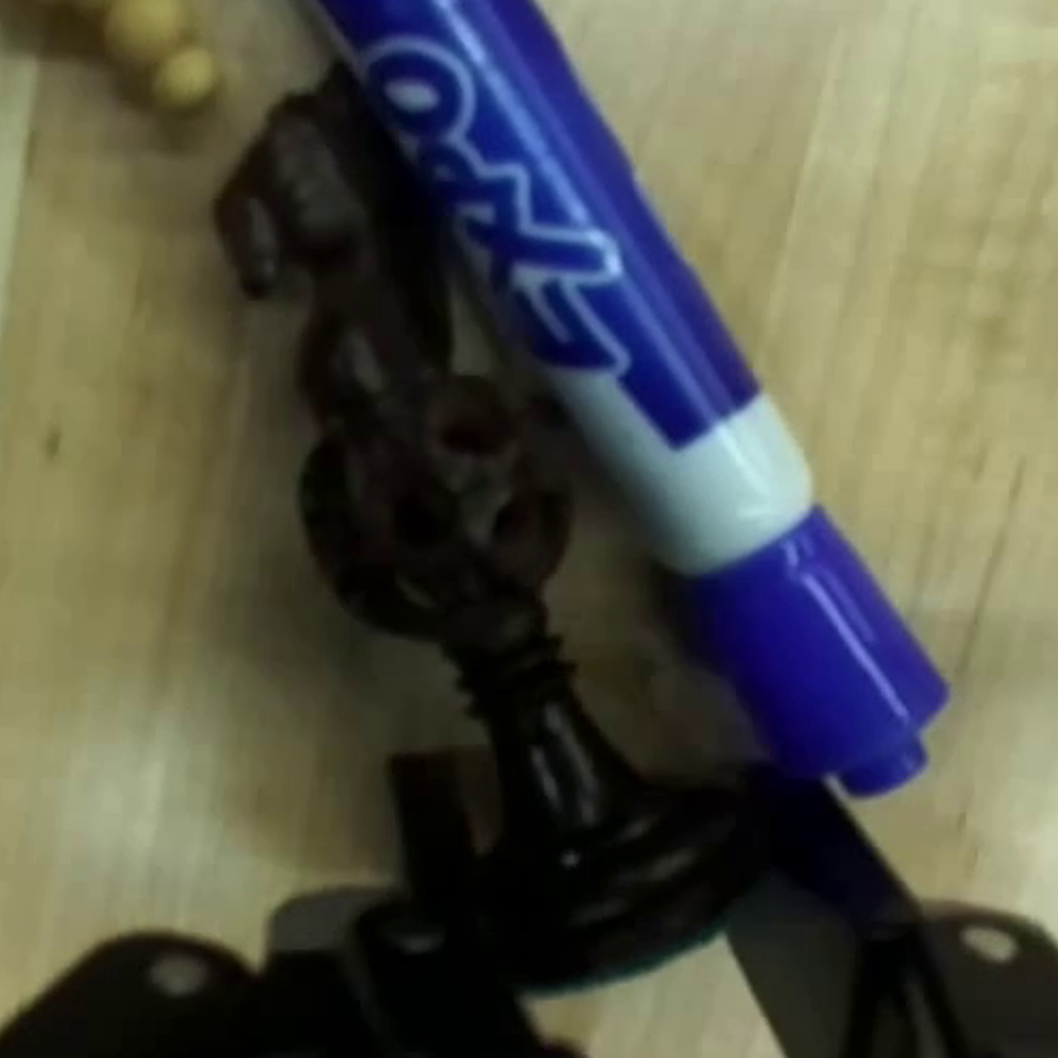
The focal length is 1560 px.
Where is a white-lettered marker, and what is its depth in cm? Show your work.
Pixel: (617, 329)
Edge pixels: (549, 376), (701, 285)
Span in pixels = √((701 - 549)² + (376 - 285)²) = 177 px
Actual span ≈ 1.6 cm
Depth = focal length · actual span / span in pixels = 1560 · 1.6 / 177 = 14.1 cm
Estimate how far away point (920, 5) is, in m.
0.15
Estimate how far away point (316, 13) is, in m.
0.16
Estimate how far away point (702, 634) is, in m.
0.15
